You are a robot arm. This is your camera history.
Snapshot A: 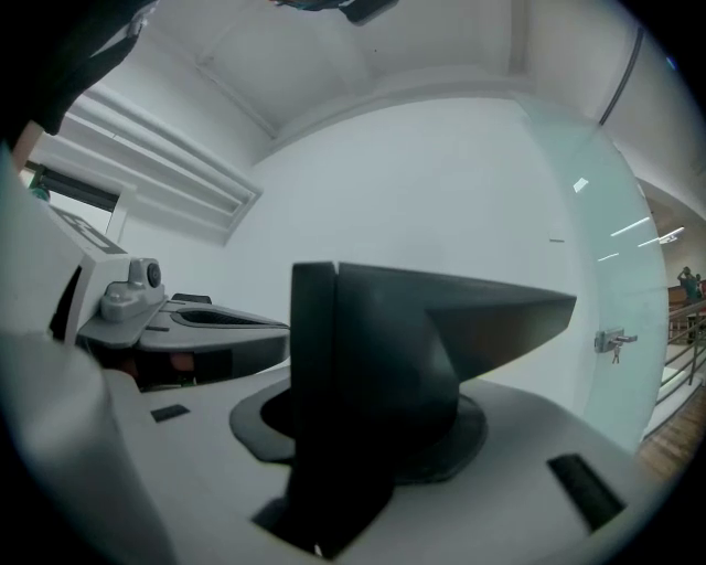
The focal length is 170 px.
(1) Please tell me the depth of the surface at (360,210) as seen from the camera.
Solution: approx. 31.1 in
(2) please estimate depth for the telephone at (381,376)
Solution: approx. 2.2 in
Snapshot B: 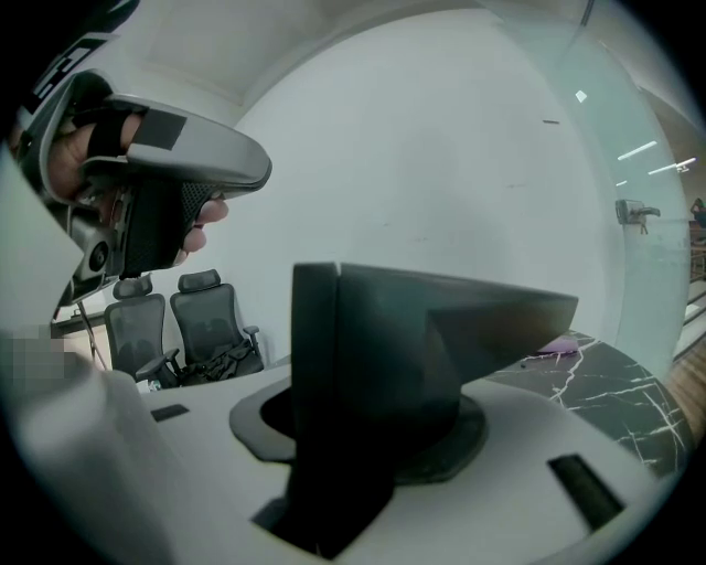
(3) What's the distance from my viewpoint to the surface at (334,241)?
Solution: approx. 28.4 in
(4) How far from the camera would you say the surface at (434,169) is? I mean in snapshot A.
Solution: approx. 26.6 in
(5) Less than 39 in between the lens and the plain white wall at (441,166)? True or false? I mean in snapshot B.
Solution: true
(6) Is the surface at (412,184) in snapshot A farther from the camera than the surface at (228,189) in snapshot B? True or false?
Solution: true
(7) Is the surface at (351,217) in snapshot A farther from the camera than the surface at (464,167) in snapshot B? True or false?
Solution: true
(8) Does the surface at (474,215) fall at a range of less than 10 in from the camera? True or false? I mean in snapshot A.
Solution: false
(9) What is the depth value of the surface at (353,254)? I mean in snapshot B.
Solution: approx. 27.3 in
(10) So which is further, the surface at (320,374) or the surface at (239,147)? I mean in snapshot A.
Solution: the surface at (239,147)
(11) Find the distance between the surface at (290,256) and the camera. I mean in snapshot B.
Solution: approx. 33.7 in
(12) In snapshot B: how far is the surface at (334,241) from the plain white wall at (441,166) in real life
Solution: approx. 20.4 in
